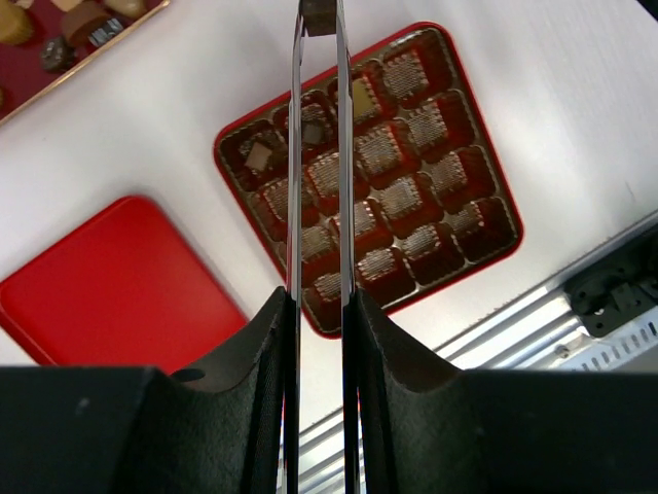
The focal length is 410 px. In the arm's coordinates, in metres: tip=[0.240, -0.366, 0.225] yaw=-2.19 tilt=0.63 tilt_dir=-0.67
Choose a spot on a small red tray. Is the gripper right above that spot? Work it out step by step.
Small red tray: pixel (119, 293)
Spot straight below the gripper: (313, 214)
Error right in the picture ≈ -0.174 m
Error up in the picture ≈ -0.073 m
Picture right, in the arm's axes = (cos(yaw), sin(yaw)) = (cos(-2.19), sin(-2.19)) = (-0.580, -0.814)
Picture up, in the arm's axes = (-sin(yaw), cos(yaw)) = (0.814, -0.580)
Move = error right × picture right + error up × picture up = -0.174 × (-0.580, -0.814) + (-0.073) × (0.814, -0.580) = (0.041, 0.184) m
Target = tip + move = (0.240, -0.366) + (0.041, 0.184) = (0.281, -0.182) m
Distance to move = √(0.041² + 0.184²) = 0.189 m
Lined up (within 0.02 m)? 0.189 ≥ 0.02, so no
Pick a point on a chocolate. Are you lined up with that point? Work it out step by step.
Chocolate: pixel (58, 56)
Spot straight below the gripper: (313, 214)
Error right in the picture ≈ -0.189 m
Error up in the picture ≈ 0.120 m
Picture right, in the arm's axes = (cos(yaw), sin(yaw)) = (cos(-2.19), sin(-2.19)) = (-0.580, -0.814)
Picture up, in the arm's axes = (-sin(yaw), cos(yaw)) = (0.814, -0.580)
Move = error right × picture right + error up × picture up = -0.189 × (-0.580, -0.814) + 0.120 × (0.814, -0.580) = (0.207, 0.084) m
Target = tip + move = (0.240, -0.366) + (0.207, 0.084) = (0.447, -0.282) m
Distance to move = √(0.207² + 0.084²) = 0.223 m
Lined up (within 0.02 m)? 0.223 ≥ 0.02, so no
